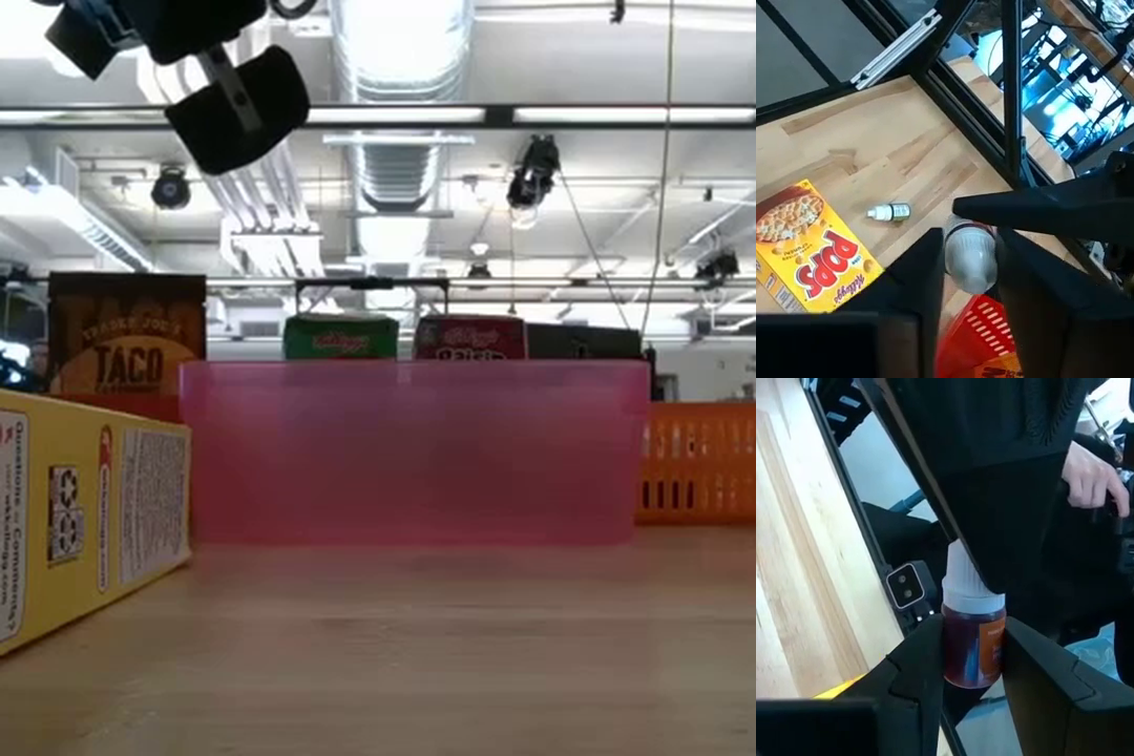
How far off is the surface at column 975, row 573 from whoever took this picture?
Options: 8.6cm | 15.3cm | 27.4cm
8.6cm
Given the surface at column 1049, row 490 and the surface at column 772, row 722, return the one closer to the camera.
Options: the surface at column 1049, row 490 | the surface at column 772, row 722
the surface at column 772, row 722
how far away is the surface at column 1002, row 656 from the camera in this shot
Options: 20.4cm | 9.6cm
9.6cm
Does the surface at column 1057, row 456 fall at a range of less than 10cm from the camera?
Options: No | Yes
Yes
